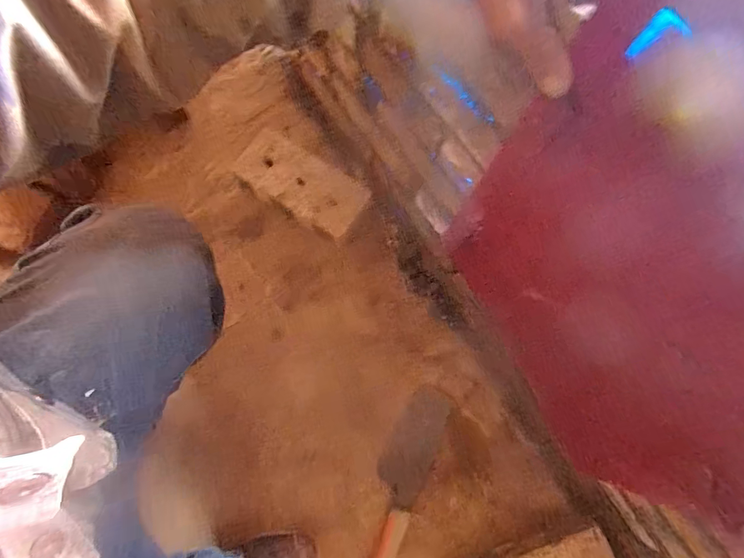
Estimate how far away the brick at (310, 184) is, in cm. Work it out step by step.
Endpoints: (245, 149), (357, 218)
True size ≈ 23.3 cm
Size in pixels = √((357 − 245)² + (218 − 149)²) = 132 px
Focal length ≈ 390 px
Distance = focal length × true size ÷ size in pixels = 390 × 23.3 ÷ 132 = 68.8 cm
